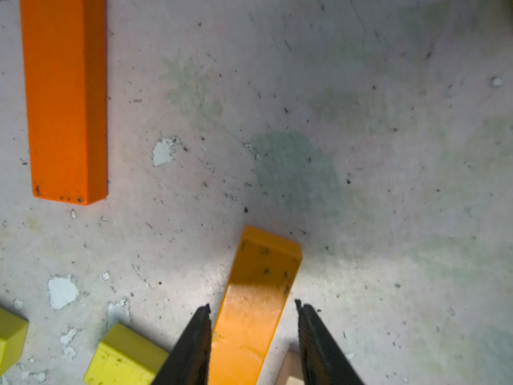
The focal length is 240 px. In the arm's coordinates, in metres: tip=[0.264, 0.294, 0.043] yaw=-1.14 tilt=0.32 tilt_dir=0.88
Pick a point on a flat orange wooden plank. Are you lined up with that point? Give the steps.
Flat orange wooden plank: at (256, 282)
Going straight down, the gripper lands at: (254, 291)
Error right in the image: about 0.001 m
Error up in the image: about 0.004 m
Image right, in the arm's axes = (cos(yaw), sin(yaw)) = (cos(-1.14), sin(-1.14)) = (0.418, -0.909)
Image up, in the arm's axes = (-sin(yaw), cos(yaw)) = (0.909, 0.418)
Move = error right * image right + error up * image up = 0.001 * (0.418, -0.909) + 0.004 * (0.909, 0.418) = (0.004, 0.001) m
Target = tip + move = (0.264, 0.294) + (0.004, 0.001) = (0.268, 0.295) m
Distance to move = sqrt(0.004^2 + 0.001^2) = 0.004 m
Lined up (within 0.02 m)? 0.004 < 0.02, so yes
